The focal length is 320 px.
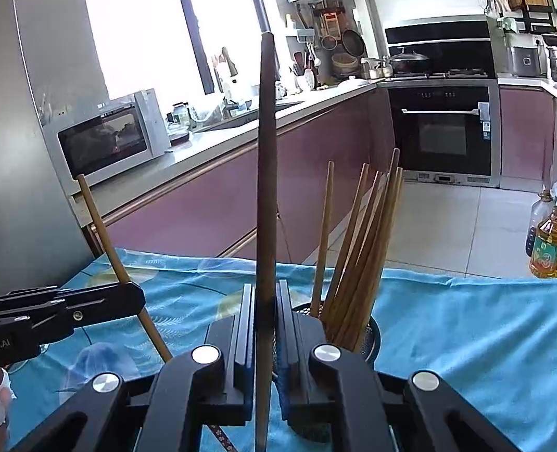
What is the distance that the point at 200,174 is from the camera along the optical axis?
100.6cm

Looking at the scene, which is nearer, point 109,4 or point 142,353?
point 142,353

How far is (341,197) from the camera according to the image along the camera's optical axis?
1.85 m

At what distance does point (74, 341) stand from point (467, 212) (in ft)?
6.76

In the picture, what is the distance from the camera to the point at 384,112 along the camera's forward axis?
2160mm

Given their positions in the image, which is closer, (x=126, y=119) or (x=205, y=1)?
(x=126, y=119)

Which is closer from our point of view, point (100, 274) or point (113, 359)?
point (113, 359)

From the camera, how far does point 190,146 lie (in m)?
1.13

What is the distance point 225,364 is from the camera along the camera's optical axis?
0.260 feet

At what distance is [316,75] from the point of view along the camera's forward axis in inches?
91.21

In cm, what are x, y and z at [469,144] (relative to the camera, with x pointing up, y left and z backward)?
(55.7, -135.6, -191.8)

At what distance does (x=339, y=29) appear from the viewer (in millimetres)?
2382

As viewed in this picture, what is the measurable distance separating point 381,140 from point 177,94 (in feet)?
4.88

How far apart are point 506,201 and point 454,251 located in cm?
72.3

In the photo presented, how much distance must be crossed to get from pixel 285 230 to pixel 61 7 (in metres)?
1.46

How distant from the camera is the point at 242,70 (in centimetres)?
205.6

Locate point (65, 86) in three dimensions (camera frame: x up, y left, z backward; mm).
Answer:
(580, 883, -1025)

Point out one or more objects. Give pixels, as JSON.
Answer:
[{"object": "kitchen window", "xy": [166, 10]}]
